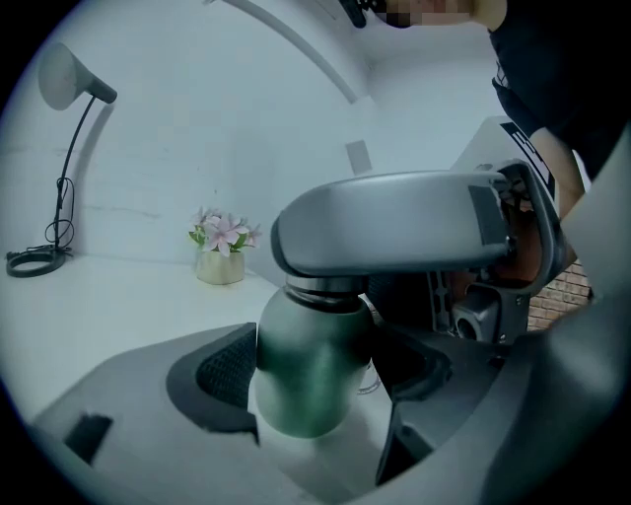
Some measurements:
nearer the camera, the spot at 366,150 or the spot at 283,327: the spot at 283,327
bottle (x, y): 311,370
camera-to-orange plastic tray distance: not found
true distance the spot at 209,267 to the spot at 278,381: 33.7 cm
